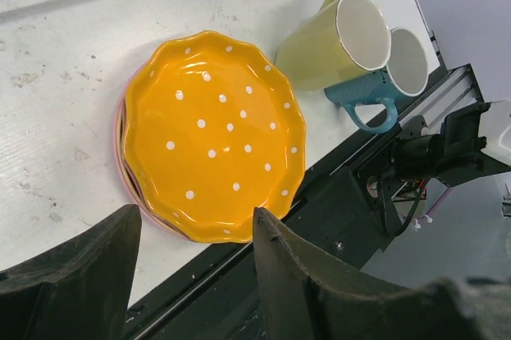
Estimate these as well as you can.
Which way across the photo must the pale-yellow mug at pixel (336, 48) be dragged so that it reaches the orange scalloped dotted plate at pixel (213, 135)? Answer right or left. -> left
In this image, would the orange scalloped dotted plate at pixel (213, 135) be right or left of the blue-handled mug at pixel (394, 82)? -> left
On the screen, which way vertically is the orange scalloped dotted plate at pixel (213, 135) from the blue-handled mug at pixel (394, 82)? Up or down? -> down
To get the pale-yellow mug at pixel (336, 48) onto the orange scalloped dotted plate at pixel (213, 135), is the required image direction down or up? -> down
